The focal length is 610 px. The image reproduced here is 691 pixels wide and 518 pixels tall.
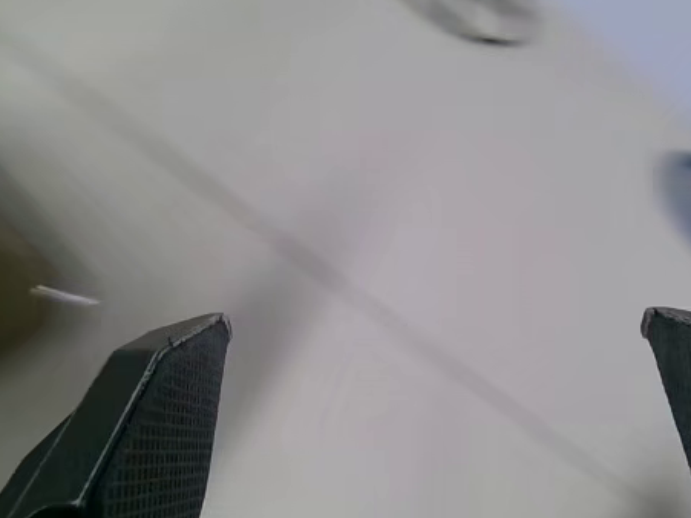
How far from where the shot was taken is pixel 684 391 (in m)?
0.089

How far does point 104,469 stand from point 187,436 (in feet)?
0.070

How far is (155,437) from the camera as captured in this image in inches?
2.76

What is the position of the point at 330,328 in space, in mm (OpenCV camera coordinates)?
(-7, 32, 271)

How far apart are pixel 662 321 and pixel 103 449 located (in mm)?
85

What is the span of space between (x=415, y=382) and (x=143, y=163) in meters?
0.157

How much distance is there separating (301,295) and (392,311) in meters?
0.050

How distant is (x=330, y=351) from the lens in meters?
0.263

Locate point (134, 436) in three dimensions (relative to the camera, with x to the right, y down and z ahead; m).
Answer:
(-0.023, 0.019, 0.065)

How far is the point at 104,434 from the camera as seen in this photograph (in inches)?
2.47

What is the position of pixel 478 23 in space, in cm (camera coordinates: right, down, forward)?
(11.3, -19.9, 52.6)

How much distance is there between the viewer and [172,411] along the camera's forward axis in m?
0.076

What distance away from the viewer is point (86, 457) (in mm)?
60

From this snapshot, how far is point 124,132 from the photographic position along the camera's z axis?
272mm

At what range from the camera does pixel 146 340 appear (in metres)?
0.084

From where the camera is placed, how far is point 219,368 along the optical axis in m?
0.099
